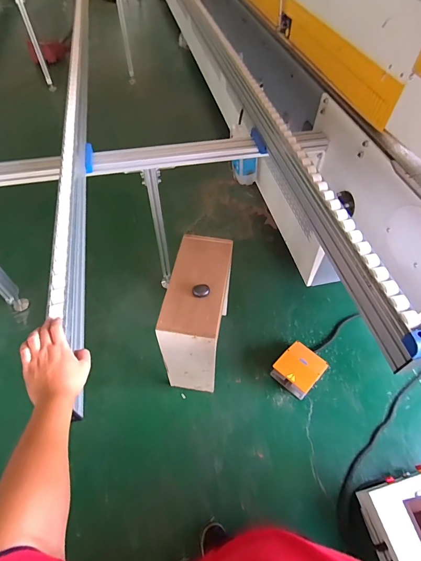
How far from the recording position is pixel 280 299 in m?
2.015

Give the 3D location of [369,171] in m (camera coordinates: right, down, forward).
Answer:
(0.560, -0.385, 1.143)

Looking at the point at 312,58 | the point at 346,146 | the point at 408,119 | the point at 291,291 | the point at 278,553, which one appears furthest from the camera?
the point at 291,291

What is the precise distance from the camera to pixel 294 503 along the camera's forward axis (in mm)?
1333

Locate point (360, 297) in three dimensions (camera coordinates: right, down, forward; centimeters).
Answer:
(37.0, 4.2, 79.9)

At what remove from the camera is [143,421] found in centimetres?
150.1

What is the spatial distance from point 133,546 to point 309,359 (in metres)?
1.068

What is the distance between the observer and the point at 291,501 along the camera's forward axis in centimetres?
133.8

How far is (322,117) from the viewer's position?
1.403 metres

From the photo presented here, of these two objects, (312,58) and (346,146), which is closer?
(346,146)

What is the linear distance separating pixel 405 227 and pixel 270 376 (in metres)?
0.950

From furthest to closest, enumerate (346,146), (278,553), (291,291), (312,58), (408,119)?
(291,291) → (312,58) → (346,146) → (408,119) → (278,553)

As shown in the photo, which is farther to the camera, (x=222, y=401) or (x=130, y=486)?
(x=222, y=401)

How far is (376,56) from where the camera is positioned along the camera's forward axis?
1.061 meters

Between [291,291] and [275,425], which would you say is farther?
[291,291]

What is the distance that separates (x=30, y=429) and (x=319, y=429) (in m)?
1.413

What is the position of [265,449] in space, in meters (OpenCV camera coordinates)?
(0.248, 0.758, 1.456)

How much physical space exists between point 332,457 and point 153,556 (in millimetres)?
830

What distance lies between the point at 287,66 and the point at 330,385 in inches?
65.29

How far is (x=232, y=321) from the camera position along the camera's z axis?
1.821 m

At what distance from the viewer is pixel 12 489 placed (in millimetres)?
359

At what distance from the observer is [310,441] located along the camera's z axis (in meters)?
1.491

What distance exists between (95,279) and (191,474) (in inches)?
44.43
